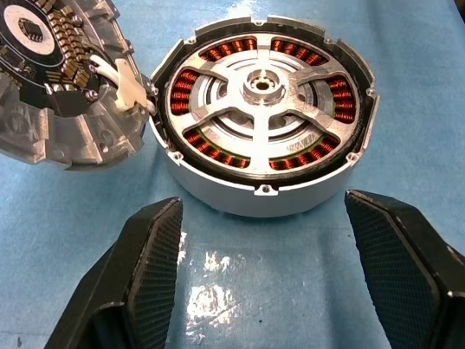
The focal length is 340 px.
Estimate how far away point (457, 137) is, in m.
0.17
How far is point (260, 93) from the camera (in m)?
0.13
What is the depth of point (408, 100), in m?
0.17
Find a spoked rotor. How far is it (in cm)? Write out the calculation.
Position in the image: (262, 113)
Opposite edges: (156, 115), (374, 119)
Span in the image = sqrt((374 - 156)**2 + (119 - 115)**2) = 218 px
True span ~ 8.0 cm
Distance = focal length * true span / span in the image = 340 * 8.0 / 218 = 12.5 cm
